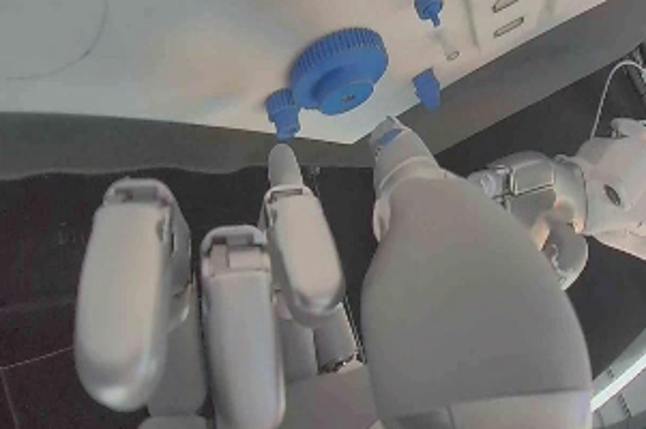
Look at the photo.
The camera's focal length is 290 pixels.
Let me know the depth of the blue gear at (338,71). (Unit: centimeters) 15.0 cm.
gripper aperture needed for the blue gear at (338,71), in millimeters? 56 mm.
